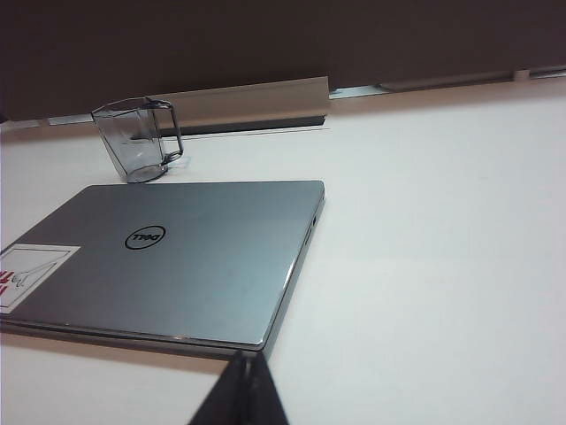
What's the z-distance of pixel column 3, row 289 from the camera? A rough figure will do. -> approx. 0.37 metres
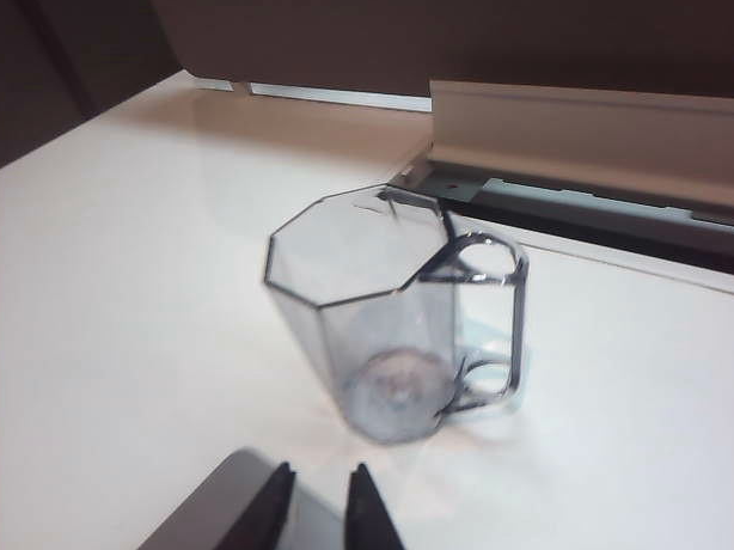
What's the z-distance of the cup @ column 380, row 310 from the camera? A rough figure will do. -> approx. 0.20 metres
